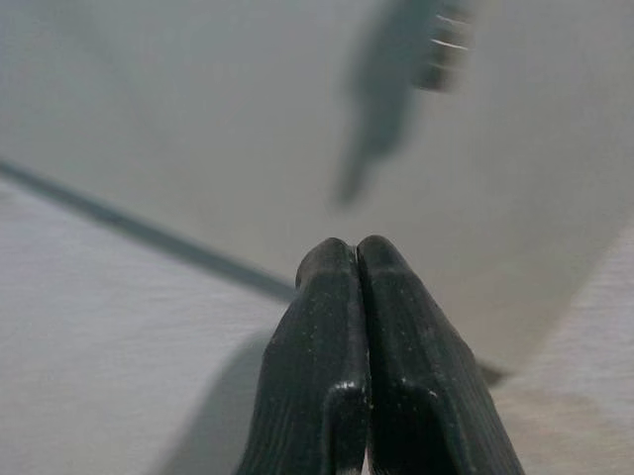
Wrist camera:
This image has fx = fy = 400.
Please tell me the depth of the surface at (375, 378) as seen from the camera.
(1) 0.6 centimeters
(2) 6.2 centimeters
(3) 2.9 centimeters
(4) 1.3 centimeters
2
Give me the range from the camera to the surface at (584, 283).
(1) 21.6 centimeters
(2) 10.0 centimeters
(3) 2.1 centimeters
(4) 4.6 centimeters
2
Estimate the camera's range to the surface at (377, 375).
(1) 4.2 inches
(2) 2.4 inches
2
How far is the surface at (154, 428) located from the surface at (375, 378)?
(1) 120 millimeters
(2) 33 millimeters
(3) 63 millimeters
1
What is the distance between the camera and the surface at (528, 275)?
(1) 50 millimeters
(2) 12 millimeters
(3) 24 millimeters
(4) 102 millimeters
4
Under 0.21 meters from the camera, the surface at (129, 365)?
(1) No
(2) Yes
2
